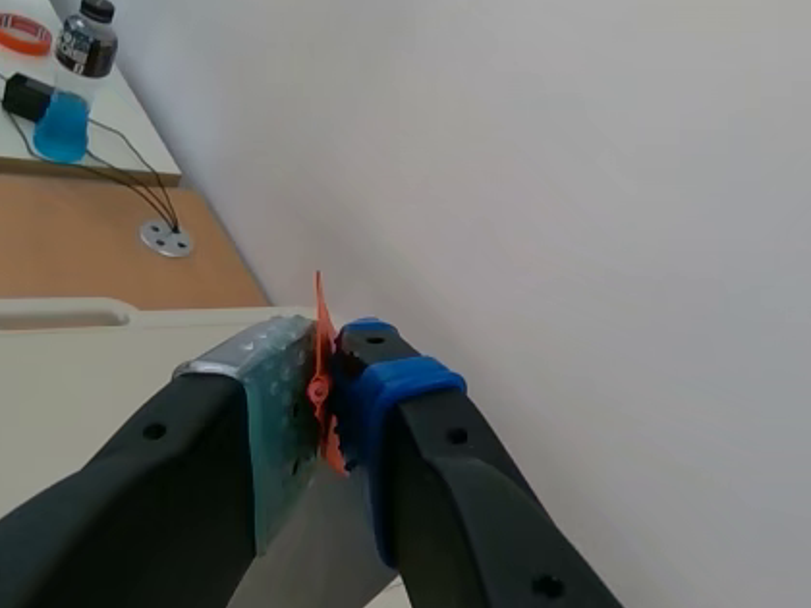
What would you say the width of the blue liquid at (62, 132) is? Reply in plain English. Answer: To grasp the blue liquid at (62, 132), the gripper must open about 62 millimeters.
